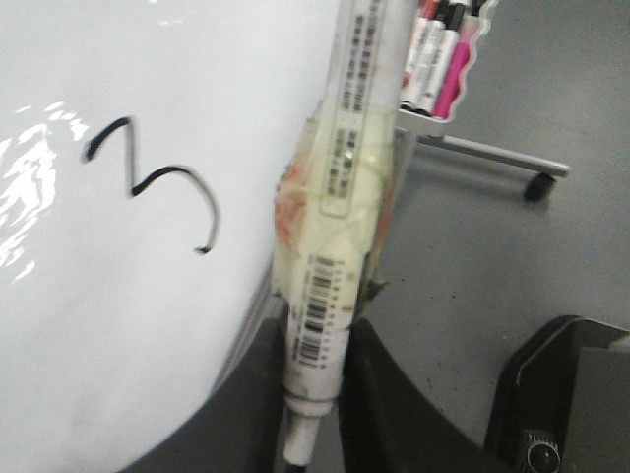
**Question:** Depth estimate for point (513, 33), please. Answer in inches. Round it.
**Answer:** 52 inches

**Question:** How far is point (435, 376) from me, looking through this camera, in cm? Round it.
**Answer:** 101 centimeters

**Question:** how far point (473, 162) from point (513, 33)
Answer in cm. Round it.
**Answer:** 42 centimeters

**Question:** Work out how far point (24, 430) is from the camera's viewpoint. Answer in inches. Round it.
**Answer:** 8 inches

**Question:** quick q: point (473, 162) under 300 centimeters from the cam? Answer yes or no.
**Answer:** yes

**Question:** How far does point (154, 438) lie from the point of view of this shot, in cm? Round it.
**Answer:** 22 centimeters

